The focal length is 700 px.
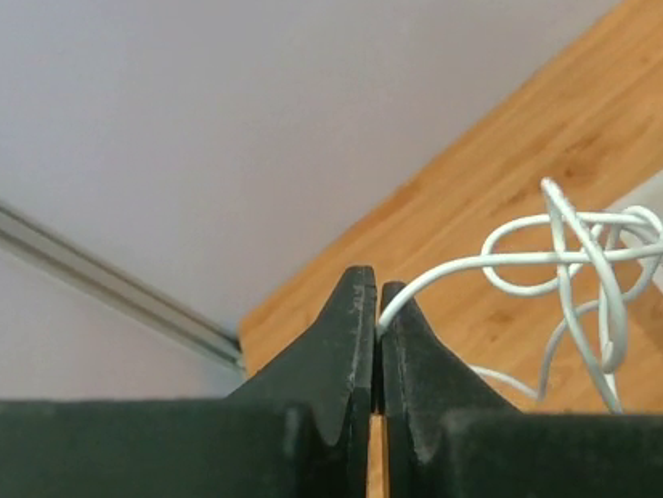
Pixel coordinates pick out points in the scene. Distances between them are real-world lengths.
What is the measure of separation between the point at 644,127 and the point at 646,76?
6.4 centimetres

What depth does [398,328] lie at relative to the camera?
11.1cm

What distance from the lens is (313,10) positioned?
657 mm

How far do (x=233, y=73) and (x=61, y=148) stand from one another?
0.182 m

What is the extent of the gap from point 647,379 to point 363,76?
1.315 ft

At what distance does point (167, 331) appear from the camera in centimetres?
82.6

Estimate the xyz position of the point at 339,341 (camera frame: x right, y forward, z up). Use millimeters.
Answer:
(1, 104, -14)

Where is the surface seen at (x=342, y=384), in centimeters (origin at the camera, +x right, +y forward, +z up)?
(0.2, 8.8, -1.7)

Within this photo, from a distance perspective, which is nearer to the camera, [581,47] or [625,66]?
[625,66]

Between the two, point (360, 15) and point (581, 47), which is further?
point (581, 47)

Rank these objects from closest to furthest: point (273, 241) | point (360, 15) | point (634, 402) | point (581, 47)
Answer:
point (634, 402), point (360, 15), point (581, 47), point (273, 241)

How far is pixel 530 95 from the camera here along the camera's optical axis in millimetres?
750

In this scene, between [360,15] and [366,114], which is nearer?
[360,15]

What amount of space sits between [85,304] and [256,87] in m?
0.287

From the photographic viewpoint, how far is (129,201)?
74.3 cm

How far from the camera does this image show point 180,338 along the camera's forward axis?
2.749 feet

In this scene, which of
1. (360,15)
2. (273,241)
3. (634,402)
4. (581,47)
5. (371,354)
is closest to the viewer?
(371,354)

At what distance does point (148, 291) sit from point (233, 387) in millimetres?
152

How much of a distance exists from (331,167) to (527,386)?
0.328 meters

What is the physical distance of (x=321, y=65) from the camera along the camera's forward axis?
69.5 centimetres

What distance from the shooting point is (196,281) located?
83.4 cm

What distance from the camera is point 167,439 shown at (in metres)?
0.035

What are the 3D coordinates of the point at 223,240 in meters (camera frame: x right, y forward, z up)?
(-0.121, 0.805, 0.011)
